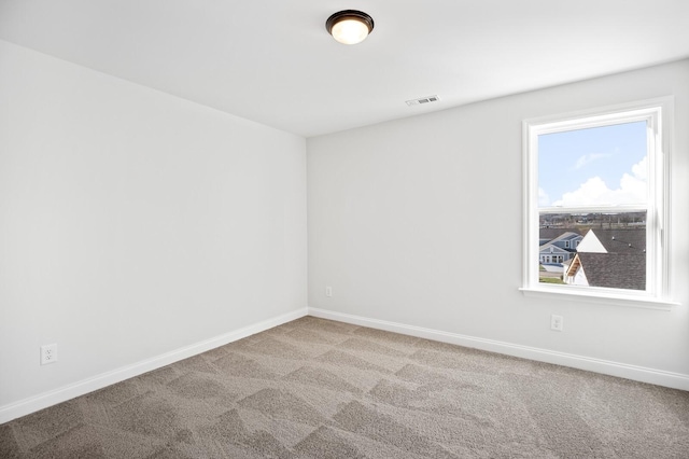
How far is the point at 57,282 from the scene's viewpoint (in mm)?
2451

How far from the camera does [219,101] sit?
331 cm

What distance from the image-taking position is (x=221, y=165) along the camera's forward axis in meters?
3.58

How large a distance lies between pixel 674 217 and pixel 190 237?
3991 millimetres

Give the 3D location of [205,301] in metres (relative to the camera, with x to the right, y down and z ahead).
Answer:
(-1.39, 0.71, 3.44)

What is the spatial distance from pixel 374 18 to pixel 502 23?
0.76 m

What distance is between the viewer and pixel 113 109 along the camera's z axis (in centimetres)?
274

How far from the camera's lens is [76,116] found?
2.54 metres

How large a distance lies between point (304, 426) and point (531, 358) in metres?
2.18

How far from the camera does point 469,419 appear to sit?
7.23 feet

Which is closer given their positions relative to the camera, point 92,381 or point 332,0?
point 332,0

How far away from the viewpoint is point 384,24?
206 centimetres

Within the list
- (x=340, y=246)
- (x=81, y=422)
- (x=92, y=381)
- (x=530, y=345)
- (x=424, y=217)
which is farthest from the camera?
(x=340, y=246)

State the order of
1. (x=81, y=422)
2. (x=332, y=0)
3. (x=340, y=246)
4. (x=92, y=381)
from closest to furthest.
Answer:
1. (x=332, y=0)
2. (x=81, y=422)
3. (x=92, y=381)
4. (x=340, y=246)

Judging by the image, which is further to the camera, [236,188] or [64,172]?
[236,188]

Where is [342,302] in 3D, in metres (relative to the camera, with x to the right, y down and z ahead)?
(-0.02, 0.92, 4.39)

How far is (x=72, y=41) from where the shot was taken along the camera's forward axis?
2.22 metres

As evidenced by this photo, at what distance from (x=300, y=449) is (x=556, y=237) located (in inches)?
108

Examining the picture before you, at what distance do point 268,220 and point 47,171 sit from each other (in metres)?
2.10

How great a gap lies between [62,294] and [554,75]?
4.09m

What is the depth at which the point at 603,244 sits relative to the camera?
2.92 m

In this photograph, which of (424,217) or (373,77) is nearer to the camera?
(373,77)

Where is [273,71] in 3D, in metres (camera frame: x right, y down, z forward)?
(-0.55, -1.22, 2.68)
